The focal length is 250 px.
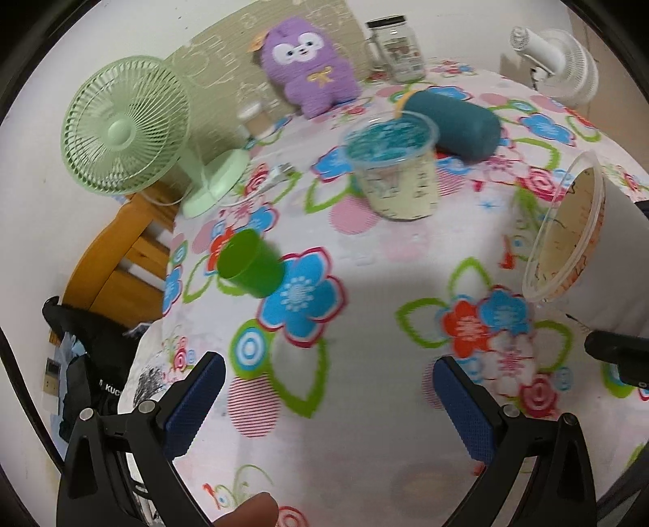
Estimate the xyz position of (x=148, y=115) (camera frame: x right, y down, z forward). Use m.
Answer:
(-0.238, -0.223, 0.209)

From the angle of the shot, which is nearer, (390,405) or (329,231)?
(390,405)

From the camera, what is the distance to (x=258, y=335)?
0.722 feet

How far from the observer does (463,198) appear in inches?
7.49

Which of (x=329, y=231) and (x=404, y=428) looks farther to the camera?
(x=329, y=231)

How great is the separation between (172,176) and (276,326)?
49.4 centimetres

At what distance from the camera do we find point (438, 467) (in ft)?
0.373

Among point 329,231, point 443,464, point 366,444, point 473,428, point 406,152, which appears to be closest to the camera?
point 473,428

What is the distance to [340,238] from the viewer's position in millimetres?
229

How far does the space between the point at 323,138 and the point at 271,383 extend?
33.9 cm

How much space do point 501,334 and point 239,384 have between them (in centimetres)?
21.5

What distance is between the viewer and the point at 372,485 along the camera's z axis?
0.124 meters

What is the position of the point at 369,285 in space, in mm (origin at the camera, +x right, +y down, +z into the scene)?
(34, 2, 195)

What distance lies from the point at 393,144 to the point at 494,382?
20.5 cm

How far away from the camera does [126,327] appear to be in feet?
2.321

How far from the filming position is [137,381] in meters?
0.410

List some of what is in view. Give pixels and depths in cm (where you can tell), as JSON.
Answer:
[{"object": "glass jar", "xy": [396, 49]}, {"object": "teal cylinder", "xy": [450, 124], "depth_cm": 17.9}, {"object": "lidded tub", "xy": [396, 170], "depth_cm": 15.1}, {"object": "floral tabletop", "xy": [365, 308], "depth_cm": 18.7}, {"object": "green desk fan", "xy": [126, 126]}, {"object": "small green cup", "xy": [250, 268], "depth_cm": 20.1}]

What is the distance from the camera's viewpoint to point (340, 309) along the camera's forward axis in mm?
196
